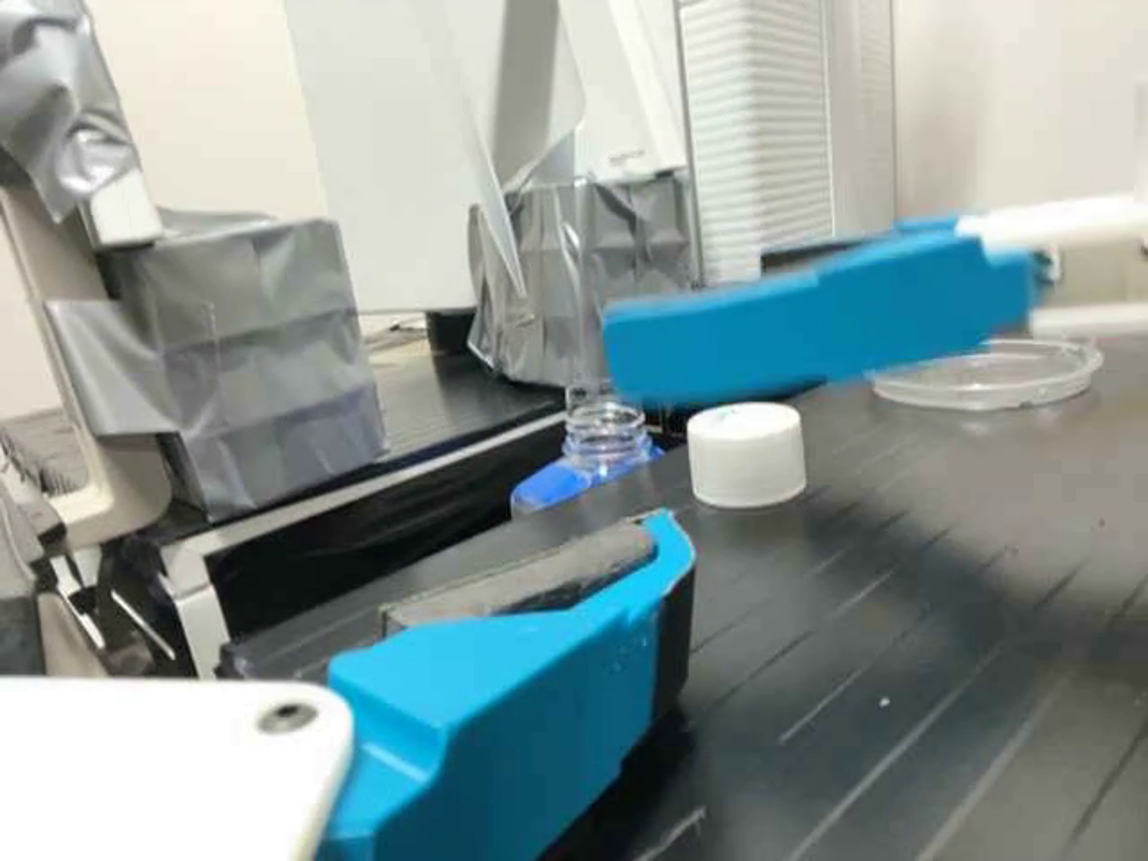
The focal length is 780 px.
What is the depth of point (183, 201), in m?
1.019
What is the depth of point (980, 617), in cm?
18.3
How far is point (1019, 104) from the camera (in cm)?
65.0
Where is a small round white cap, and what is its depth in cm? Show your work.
Position in the image: (747, 449)
Edges: (689, 460), (801, 450)
Span in the image = √((801 − 689)² + (460 − 450)²) = 112 px
Actual span ≈ 3.7 cm
Distance from the camera = focal length × actual span / span in the image = 780 × 3.7 / 112 = 25.8 cm
